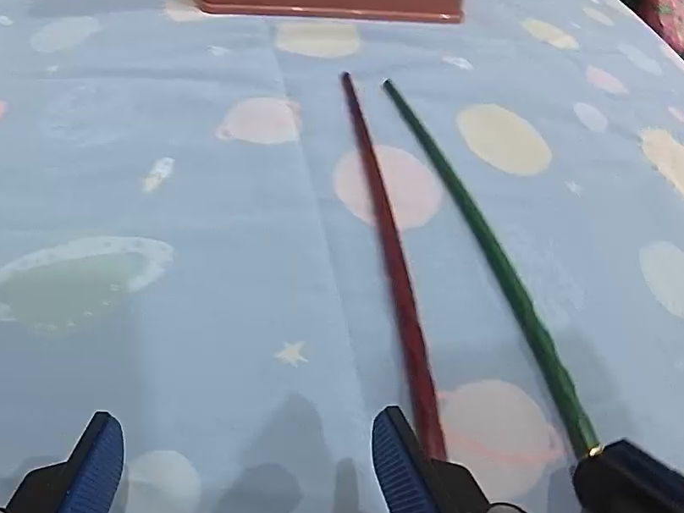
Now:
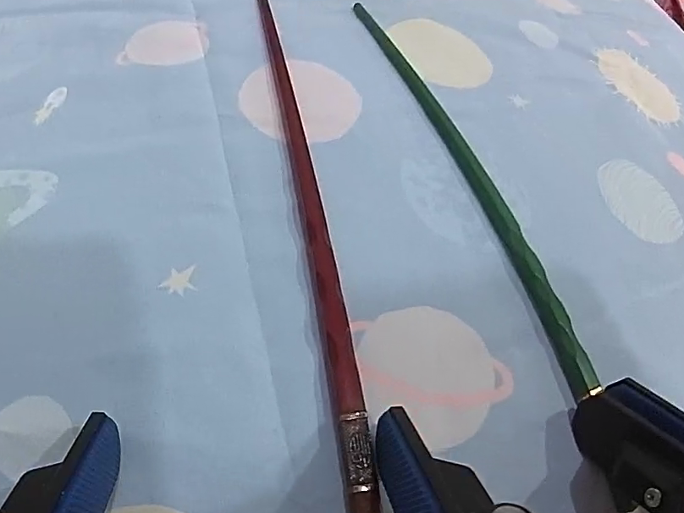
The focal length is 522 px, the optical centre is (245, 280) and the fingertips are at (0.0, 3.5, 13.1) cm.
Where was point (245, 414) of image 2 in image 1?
[349, 471]
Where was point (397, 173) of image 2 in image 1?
[471, 258]
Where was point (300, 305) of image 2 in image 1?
[395, 377]
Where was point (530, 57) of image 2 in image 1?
[583, 141]
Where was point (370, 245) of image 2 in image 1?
[451, 325]
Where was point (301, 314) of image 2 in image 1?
[396, 385]
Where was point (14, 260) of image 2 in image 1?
[131, 324]
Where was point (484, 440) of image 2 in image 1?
[536, 493]
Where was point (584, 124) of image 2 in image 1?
[630, 207]
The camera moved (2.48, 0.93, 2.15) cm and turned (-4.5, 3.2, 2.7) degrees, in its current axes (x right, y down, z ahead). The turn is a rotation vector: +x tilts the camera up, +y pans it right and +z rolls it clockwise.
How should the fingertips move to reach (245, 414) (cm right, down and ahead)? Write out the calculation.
Same point in image 1: (349, 471)
Lens distortion: too large to triangulate
Depth ≈ 12.9 cm
Right of the camera = (x − centre x) × depth ÷ focal length = (245 − 245) × 12.9 ÷ 522 = 0.0 cm
Down from the camera = (y − centre y) × depth ÷ focal length = (414 − 280) × 12.9 ÷ 522 = 3.3 cm
From the fingertips = (right, down, depth) − fingertips = (0.0, 3.3, 12.9) − (0.0, 3.5, 13.1) = (0.0, -0.2, -0.2) cm
Between the fingers? yes
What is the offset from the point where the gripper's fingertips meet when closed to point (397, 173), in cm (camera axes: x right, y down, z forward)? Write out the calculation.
Same point in image 1: (471, 258)
Lens distortion: too large to triangulate
Depth ≈ 17.2 cm
Right of the camera ≈ 5.2 cm
Down from the camera ≈ -3.7 cm
From the fingertips = (right, down, depth) − fingertips = (5.2, -3.7, 17.2) − (0.0, 3.5, 13.1) = (5.2, -7.2, 4.1) cm
Between the fingers? no
